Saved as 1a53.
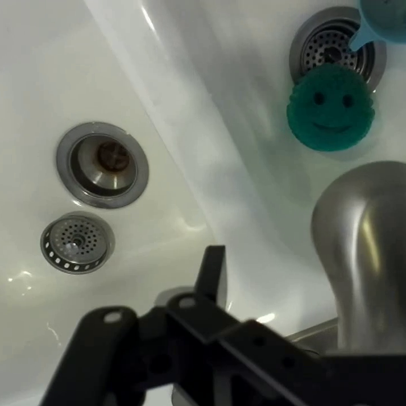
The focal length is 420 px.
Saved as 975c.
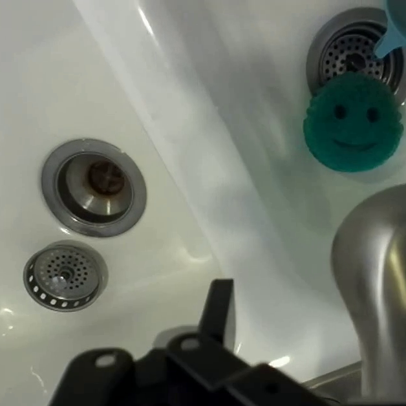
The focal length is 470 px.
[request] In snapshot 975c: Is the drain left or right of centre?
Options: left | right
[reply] right
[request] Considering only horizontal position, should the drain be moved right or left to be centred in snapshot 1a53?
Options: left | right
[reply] left
